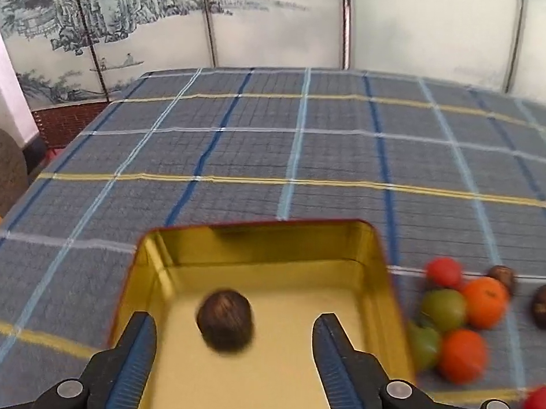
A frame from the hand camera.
Prompt: From the camera's view, is it untrue that the orange at pixel column 486, row 296 is not to the right of the dark brown fruit at pixel column 225, row 314?
Response: Yes.

Prompt: Listing the orange at pixel column 486, row 296 and the dark brown fruit at pixel column 225, row 314 by position from left to right, someone accidentally reversed the order. Which ended up first, the orange at pixel column 486, row 296 or the dark brown fruit at pixel column 225, row 314?
Response: The orange.

